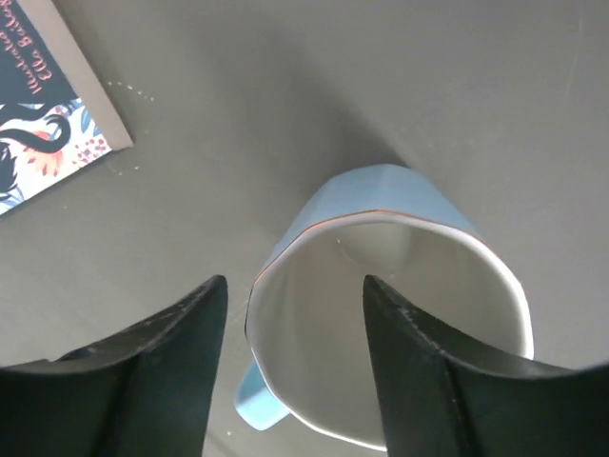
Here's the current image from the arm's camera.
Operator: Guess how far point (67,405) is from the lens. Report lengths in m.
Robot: I'd say 0.049 meters.
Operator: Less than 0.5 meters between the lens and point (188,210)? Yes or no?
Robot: yes
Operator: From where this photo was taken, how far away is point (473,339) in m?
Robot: Roughly 0.085 meters.
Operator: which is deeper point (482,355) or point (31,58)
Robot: Point (31,58) is the more distant one.
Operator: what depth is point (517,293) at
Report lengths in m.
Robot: The depth is 0.104 meters.
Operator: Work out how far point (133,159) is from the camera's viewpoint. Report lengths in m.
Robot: 0.222 meters.
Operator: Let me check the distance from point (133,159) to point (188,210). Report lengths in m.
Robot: Somewhere around 0.044 meters.
